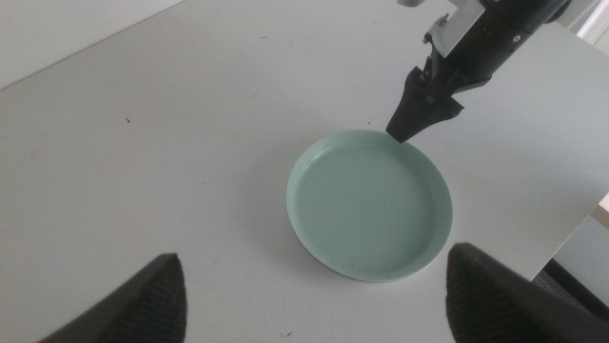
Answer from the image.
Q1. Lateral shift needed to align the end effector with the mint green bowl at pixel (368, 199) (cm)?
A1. 7.3 centimetres to the right

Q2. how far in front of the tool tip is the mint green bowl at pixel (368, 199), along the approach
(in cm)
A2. 36.1 centimetres

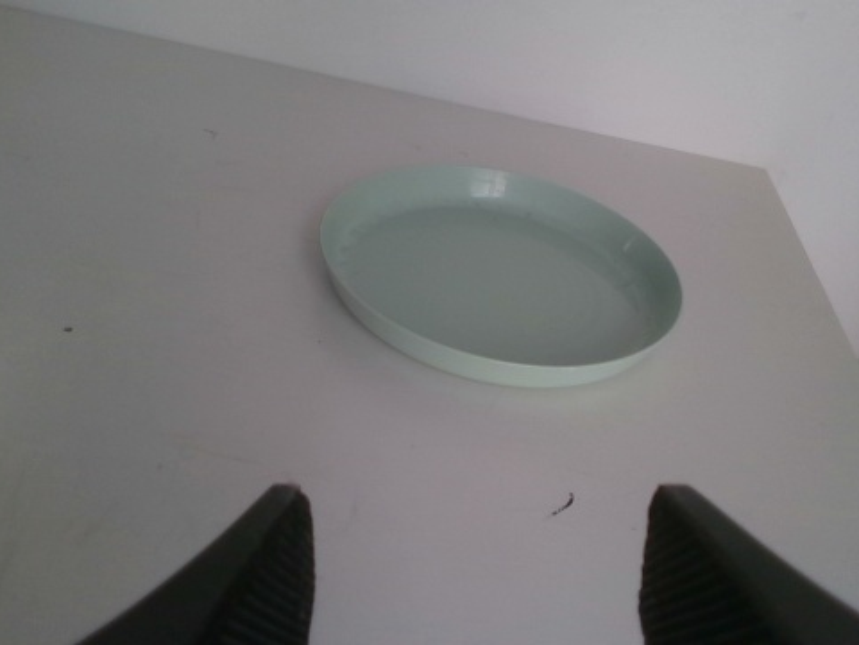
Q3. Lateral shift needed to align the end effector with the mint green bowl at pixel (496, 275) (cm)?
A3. 2.2 centimetres to the right

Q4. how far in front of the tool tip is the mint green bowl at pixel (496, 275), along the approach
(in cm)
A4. 30.8 centimetres

